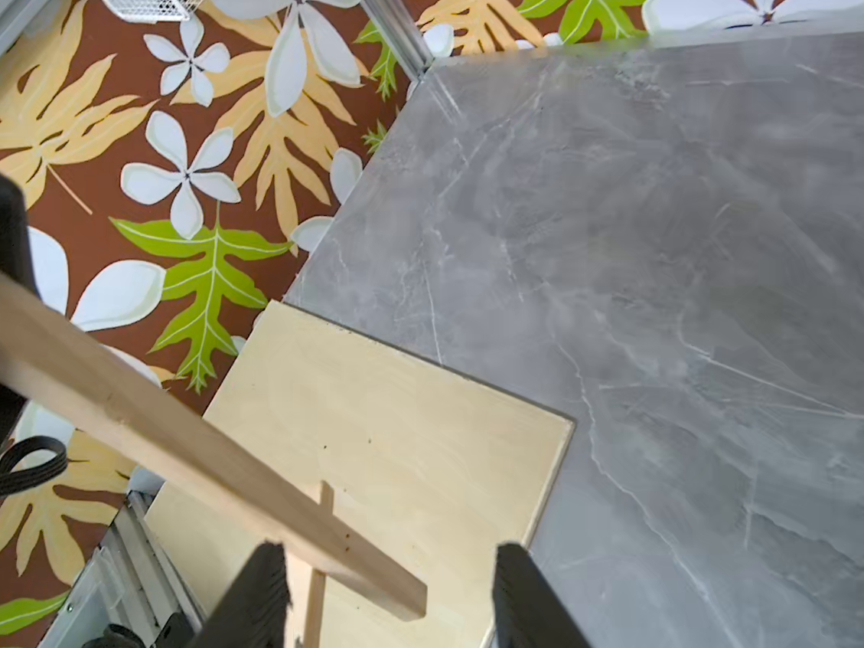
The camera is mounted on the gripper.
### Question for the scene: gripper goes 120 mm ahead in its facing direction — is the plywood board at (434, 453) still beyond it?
yes

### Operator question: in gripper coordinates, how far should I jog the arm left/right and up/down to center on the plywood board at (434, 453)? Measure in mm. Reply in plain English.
Shift 38 mm to the right and 244 mm down.

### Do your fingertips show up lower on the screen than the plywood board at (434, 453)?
Yes.

